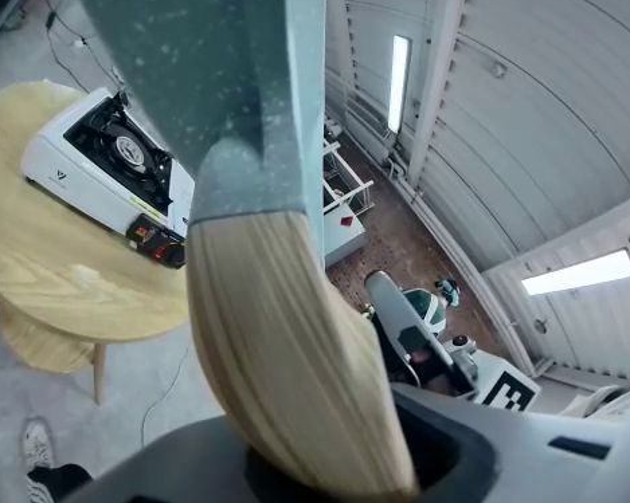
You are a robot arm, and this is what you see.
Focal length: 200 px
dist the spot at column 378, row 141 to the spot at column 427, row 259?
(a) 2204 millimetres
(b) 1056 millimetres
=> a
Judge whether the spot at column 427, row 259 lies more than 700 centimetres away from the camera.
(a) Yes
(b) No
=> b
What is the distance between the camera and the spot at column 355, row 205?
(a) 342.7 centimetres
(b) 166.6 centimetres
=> a
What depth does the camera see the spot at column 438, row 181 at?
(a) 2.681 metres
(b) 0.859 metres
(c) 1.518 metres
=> a
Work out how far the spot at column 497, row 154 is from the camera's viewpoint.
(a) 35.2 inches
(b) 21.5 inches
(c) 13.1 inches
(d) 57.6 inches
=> d
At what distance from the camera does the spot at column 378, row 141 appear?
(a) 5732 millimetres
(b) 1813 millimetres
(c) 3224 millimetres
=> c
